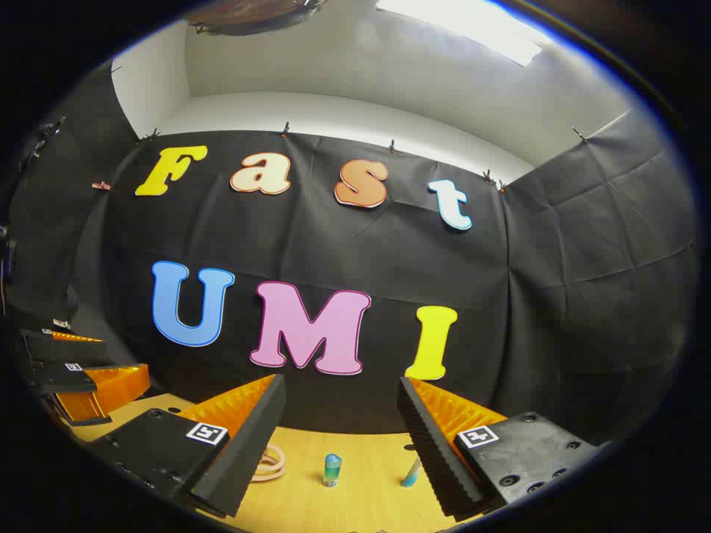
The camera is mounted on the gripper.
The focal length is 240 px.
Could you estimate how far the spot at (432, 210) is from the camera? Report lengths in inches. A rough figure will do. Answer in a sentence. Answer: The camera is separated from the spot at (432, 210) by 36 in.
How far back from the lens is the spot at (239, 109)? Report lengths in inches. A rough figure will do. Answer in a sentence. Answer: In camera coordinates, the spot at (239, 109) has a depth of 63 in.
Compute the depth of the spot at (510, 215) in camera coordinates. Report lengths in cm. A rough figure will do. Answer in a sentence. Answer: The camera sees the spot at (510, 215) at a depth of 104 cm.
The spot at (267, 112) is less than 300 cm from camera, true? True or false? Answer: true
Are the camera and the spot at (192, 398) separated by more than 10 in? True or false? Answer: true
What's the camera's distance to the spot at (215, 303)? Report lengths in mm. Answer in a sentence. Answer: The range from the camera to the spot at (215, 303) is 639 mm.
